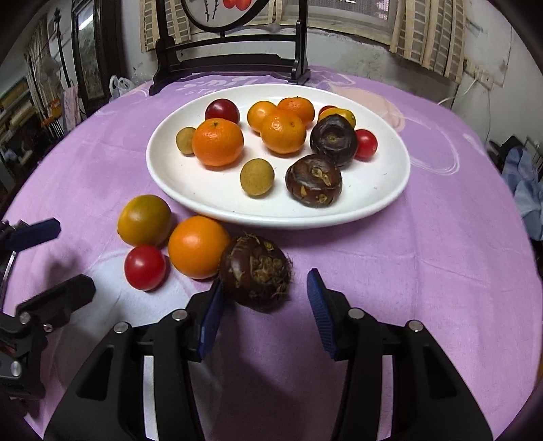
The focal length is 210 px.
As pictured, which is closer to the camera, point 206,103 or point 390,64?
point 206,103

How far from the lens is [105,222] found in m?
0.152

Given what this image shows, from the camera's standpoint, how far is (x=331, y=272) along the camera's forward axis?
5.05 inches

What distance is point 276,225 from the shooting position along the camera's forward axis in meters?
0.108

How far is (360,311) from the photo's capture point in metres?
0.076

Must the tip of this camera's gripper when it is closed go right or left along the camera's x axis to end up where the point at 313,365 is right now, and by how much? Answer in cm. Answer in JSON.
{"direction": "right", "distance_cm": 2.4}

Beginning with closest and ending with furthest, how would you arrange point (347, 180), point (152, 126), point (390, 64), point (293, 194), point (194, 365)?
point (194, 365) < point (293, 194) < point (347, 180) < point (152, 126) < point (390, 64)

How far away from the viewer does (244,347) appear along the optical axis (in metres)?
0.101

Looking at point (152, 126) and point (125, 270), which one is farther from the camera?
point (152, 126)

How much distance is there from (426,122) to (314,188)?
1.000 ft

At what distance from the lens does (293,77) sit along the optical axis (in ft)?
0.998

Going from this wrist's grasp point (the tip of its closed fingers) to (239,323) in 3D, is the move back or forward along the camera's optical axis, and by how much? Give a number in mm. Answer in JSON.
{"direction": "back", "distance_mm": 19}

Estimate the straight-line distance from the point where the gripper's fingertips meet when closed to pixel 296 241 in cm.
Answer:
3.2

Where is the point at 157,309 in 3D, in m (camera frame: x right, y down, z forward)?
(-0.071, 0.056, 0.112)

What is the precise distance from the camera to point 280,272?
0.344ft

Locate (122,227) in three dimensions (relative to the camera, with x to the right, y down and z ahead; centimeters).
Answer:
(-9.8, 0.4, 11.5)

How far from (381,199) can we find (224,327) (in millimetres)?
123

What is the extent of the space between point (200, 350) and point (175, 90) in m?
0.475

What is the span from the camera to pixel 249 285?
97 mm

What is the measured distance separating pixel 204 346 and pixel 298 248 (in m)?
0.090

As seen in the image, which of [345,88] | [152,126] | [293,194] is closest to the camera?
[293,194]

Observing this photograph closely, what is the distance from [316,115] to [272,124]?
109 mm

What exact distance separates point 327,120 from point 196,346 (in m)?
0.187

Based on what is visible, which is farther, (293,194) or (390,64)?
(390,64)

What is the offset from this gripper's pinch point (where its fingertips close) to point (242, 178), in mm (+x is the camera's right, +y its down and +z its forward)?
(-20, -68, 19)

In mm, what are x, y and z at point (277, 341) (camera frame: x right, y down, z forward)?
(5, 67, 103)

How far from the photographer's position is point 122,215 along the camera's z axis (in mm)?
117
